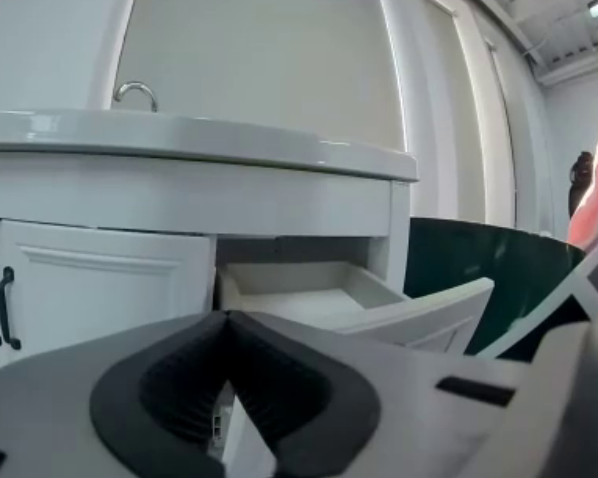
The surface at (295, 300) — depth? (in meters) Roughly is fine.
Close to 0.42 meters.
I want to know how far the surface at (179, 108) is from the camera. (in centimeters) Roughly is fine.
About 76 centimeters from the camera.
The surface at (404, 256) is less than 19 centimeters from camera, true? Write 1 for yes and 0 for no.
0
